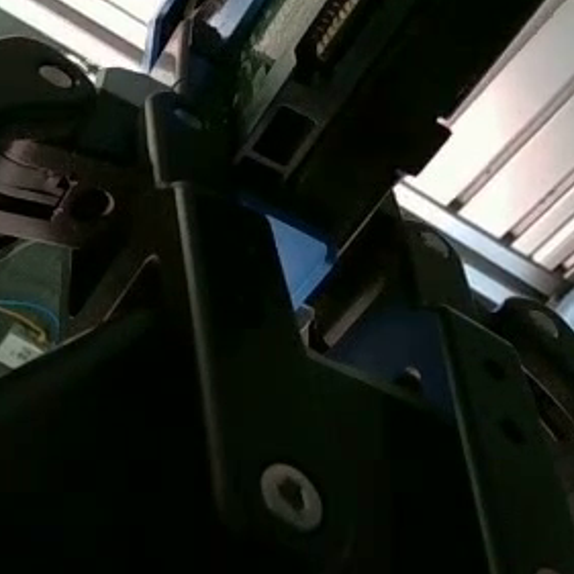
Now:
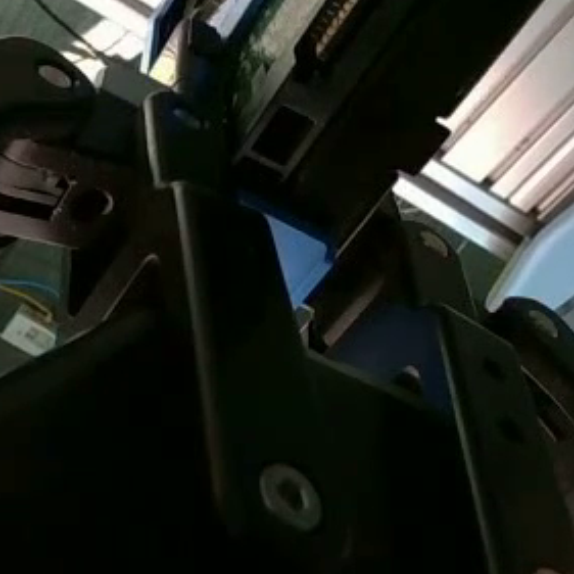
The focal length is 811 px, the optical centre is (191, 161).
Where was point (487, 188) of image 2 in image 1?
[508, 244]
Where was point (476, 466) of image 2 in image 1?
on the gripper
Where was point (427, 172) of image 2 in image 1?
[442, 226]
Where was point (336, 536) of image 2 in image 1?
on the gripper
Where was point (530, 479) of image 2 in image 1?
on the gripper
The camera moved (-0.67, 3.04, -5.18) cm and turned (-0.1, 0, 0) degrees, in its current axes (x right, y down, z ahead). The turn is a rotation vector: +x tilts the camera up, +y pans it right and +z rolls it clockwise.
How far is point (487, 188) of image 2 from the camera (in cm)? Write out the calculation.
In image 1: (508, 244)
Lens distortion: small
With the camera's turn undone = (508, 244) rotated by (0.1, 0, 0) degrees = (508, 243)
Parallax in y = 243 - 188 = 55 px
Pixels from centre = 243 - 161 = 82 px
Depth = (focal length * move down - pixels from centre * move ahead) / parallax = (811 * 3.04 - 82 * (-5.18)) / 55 = (2465.44 - (-424.76)) / 55 = 2890.2 / 55 = 52.5 cm
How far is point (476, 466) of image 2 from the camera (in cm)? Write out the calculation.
In image 1: it moves with the camera, so can't triangulate
Estimated depth ~ 8.4 cm
